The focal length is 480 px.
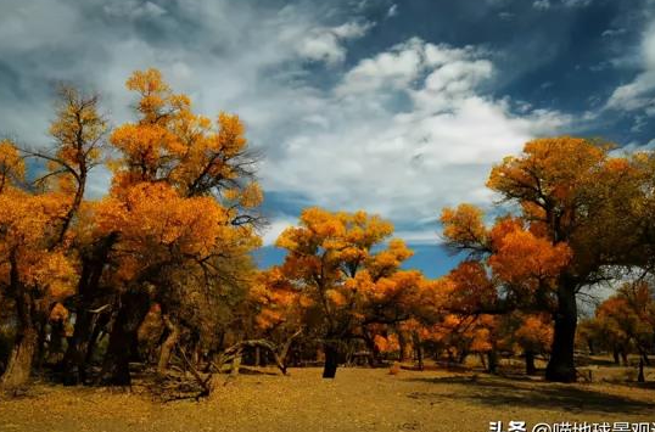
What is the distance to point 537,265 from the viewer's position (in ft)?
76.7

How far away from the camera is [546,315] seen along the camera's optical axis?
29.3 metres

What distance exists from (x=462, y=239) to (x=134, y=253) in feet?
57.4

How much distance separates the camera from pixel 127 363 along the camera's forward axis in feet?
65.6

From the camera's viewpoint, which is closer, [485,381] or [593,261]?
[593,261]

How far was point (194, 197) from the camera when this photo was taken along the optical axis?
19.3 meters

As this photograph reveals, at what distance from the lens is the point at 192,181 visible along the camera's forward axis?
20.4 m

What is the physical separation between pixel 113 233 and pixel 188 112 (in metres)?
5.81

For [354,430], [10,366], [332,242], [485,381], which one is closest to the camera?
[354,430]

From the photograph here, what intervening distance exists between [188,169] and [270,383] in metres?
11.6

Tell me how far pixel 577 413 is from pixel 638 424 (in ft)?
6.79

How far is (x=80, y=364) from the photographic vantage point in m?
22.1

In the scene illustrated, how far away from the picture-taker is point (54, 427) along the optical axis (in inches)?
473

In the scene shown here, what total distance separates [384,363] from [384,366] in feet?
23.8

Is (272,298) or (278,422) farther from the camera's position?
(272,298)

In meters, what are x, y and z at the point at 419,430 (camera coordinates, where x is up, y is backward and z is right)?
(-5.43, -12.49, 2.32)

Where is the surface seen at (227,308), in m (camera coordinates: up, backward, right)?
(-4.75, -24.91, -5.19)

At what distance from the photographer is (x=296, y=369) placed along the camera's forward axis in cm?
4687

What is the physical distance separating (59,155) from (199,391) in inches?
417

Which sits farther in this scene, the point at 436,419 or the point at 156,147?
the point at 156,147

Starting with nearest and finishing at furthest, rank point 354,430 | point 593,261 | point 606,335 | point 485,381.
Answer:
point 354,430, point 593,261, point 485,381, point 606,335

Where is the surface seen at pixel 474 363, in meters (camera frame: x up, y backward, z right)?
(-22.52, -75.30, 22.41)

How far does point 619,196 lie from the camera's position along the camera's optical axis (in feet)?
52.4
